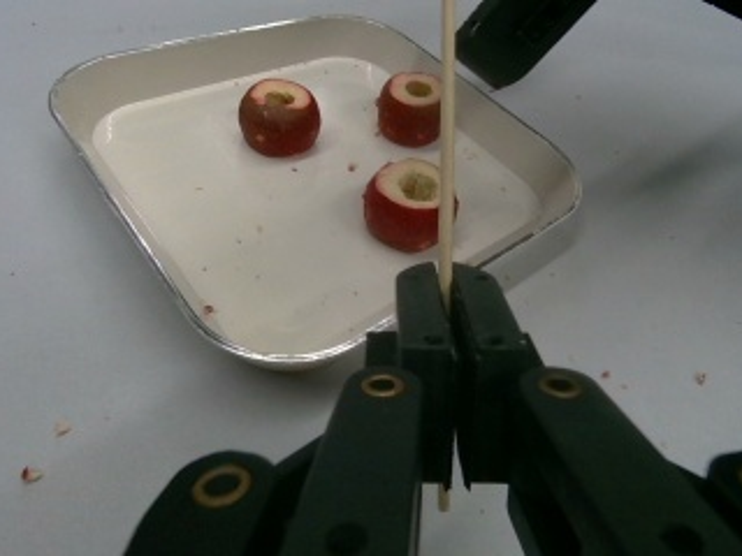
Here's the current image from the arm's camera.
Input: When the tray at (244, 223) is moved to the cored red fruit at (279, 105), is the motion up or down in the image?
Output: up
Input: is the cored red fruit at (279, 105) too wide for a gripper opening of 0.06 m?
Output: no
